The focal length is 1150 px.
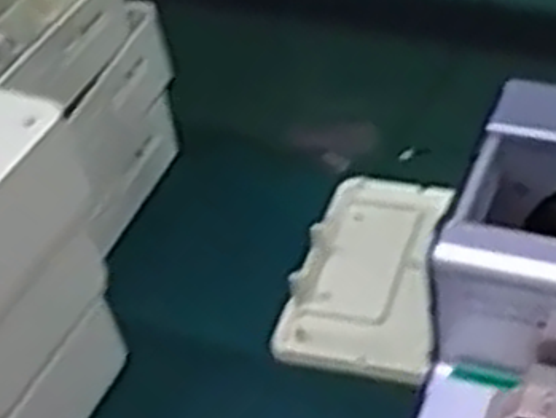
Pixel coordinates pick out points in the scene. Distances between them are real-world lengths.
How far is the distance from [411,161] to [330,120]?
114 millimetres

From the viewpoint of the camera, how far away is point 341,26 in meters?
0.820

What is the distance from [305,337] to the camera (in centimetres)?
61.0

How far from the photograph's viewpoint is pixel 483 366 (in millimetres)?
486

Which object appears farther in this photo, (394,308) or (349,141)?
(349,141)

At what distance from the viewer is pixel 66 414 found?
0.577 meters

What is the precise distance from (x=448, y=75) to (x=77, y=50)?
0.896ft

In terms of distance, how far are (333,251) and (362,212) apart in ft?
0.106

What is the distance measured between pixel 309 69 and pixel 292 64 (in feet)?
0.042

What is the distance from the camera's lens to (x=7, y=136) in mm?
507

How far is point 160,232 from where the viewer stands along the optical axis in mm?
717

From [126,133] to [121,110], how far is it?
1.5 centimetres

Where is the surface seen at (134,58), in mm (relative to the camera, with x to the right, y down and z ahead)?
(-83, -88, 679)

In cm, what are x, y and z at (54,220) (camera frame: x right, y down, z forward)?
(-9.9, 0.5, 52.0)

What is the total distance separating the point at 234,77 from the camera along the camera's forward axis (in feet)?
2.610

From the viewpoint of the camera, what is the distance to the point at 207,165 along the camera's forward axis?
29.61 inches

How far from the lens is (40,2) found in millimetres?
644

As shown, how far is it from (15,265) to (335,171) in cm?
28.6

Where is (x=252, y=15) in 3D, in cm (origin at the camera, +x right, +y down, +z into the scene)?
(-1.7, -13.8, 81.9)
